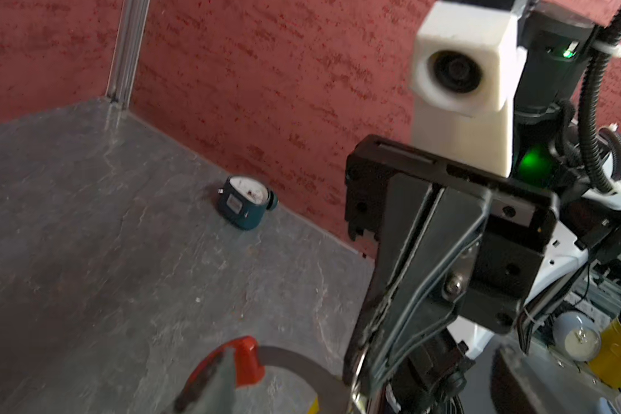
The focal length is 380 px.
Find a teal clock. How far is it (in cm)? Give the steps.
Position in the image: (246, 199)
Opposite edges: (223, 186), (263, 215)
Span in the image = √((263 - 223)² + (215 - 186)²) = 49 px
True span ≈ 8.6 cm
Distance from the camera = focal length · true span / span in the image = 380 · 8.6 / 49 = 66.7 cm
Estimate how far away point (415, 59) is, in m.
0.14
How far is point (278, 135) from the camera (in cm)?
82.2
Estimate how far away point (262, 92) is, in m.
0.80
